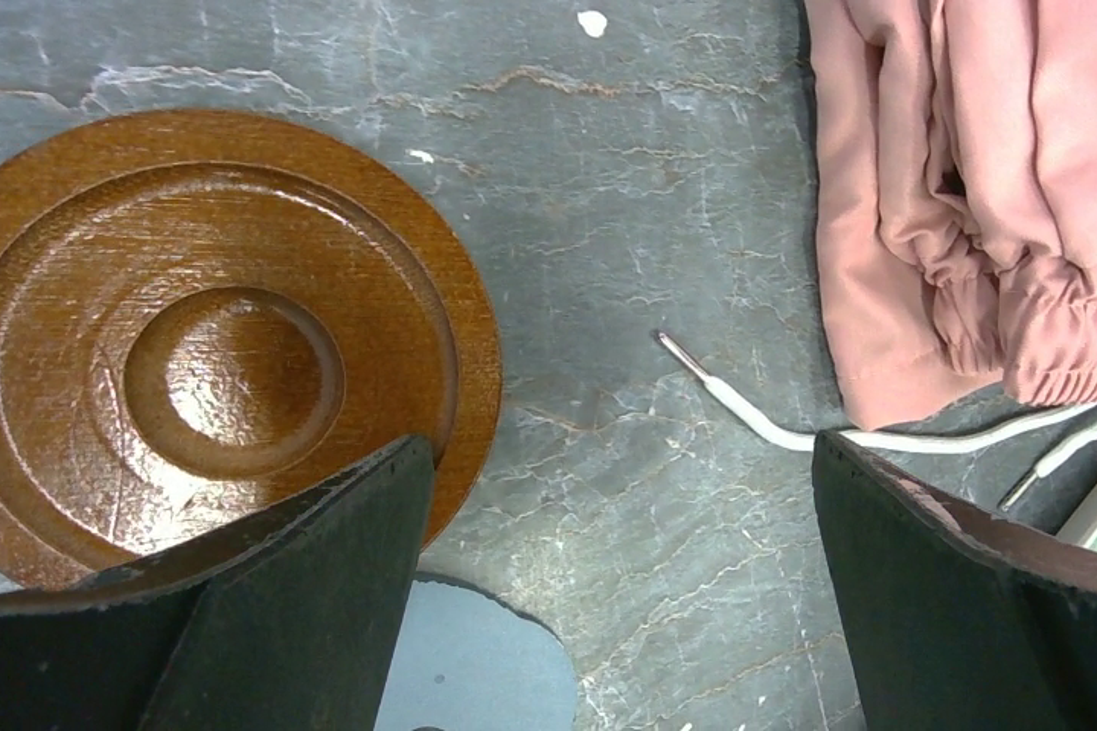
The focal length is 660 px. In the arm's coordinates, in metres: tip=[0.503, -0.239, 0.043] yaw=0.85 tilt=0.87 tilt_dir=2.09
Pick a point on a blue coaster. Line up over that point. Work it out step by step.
Blue coaster: pixel (474, 663)
Where the gripper would land: (581, 430)
Offset right in the picture ≈ -0.030 m
Offset up in the picture ≈ -0.060 m
Picture right, in the arm's axes = (cos(yaw), sin(yaw)) = (cos(0.85), sin(0.85)) = (0.660, 0.751)
Picture up, in the arm's axes = (-sin(yaw), cos(yaw)) = (-0.751, 0.660)
Move = offset right * picture right + offset up * picture up = -0.030 * (0.660, 0.751) + (-0.060) * (-0.751, 0.660) = (0.025, -0.062) m
New position = tip + move = (0.503, -0.239) + (0.025, -0.062) = (0.528, -0.301) m
Distance to move = sqrt(0.025^2 + (-0.062)^2) = 0.067 m
Lined up to begin with (within 0.02 m)? 0.067 >= 0.02, so no
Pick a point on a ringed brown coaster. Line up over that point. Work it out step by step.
Ringed brown coaster: pixel (230, 351)
Where the gripper would land: (581, 430)
Offset right in the picture ≈ -0.081 m
Offset up in the picture ≈ 0.024 m
Picture right, in the arm's axes = (cos(yaw), sin(yaw)) = (cos(0.85), sin(0.85)) = (0.660, 0.751)
Picture up, in the arm's axes = (-sin(yaw), cos(yaw)) = (-0.751, 0.660)
Move = offset right * picture right + offset up * picture up = -0.081 * (0.660, 0.751) + 0.024 * (-0.751, 0.660) = (-0.071, -0.045) m
New position = tip + move = (0.503, -0.239) + (-0.071, -0.045) = (0.432, -0.284) m
Distance to move = sqrt((-0.071)^2 + (-0.045)^2) = 0.084 m
Lined up to begin with (within 0.02 m)? 0.084 >= 0.02, so no
